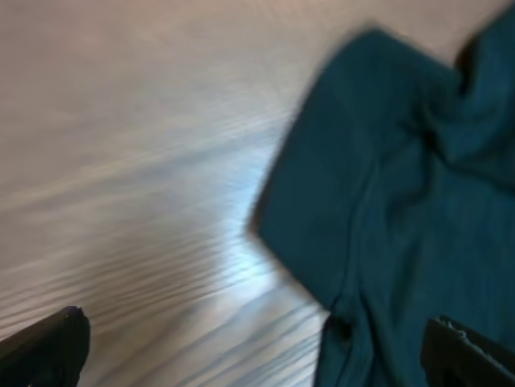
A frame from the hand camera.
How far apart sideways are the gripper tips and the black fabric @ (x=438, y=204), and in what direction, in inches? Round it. Right: 5 in.
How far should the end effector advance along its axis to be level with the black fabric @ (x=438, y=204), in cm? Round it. 15 cm.
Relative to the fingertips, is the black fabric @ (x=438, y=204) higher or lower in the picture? Higher.
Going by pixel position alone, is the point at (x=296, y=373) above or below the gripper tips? Below.
